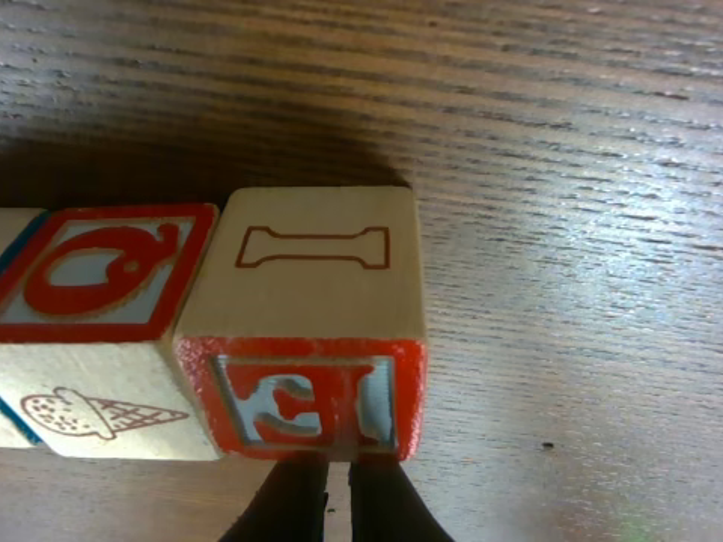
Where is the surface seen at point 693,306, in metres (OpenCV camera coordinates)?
(0.061, 0.007, 0.093)

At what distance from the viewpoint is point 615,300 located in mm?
92

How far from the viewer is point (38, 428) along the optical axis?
71mm

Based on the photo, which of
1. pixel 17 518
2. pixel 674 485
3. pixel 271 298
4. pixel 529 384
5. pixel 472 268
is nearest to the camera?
pixel 271 298

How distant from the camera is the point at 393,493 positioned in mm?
66

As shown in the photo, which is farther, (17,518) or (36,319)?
(17,518)

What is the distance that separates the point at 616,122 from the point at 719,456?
10.7 cm

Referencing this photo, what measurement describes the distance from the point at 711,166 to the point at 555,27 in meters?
0.034

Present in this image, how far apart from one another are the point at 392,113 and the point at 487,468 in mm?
109

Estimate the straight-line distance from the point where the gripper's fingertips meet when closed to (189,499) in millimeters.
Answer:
99

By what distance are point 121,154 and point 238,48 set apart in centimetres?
2.6

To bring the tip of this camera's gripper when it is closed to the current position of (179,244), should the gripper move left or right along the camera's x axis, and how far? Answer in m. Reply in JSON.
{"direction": "left", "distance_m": 0.021}

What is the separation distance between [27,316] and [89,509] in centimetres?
15.4

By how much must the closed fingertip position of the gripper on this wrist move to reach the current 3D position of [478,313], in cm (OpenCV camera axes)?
(2.8, -2.6, 0.1)

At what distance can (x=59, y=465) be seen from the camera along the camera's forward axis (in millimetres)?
152

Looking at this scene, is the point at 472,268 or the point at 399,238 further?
the point at 472,268

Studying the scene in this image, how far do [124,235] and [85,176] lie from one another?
0.015 meters

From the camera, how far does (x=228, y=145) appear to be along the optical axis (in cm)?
7.3

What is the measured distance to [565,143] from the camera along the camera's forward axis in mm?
72

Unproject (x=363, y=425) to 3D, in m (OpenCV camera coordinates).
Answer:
(0.000, 0.021, 0.066)

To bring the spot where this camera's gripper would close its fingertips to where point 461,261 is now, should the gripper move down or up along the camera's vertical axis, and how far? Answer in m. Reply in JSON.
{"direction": "up", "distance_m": 0.036}

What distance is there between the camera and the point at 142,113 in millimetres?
69

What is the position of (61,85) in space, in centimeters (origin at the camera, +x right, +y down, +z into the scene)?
(-4.3, -2.6, 6.7)

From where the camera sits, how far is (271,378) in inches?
2.36

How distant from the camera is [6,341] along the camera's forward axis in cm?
5.8

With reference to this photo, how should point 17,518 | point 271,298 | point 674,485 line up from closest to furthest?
point 271,298 < point 674,485 < point 17,518
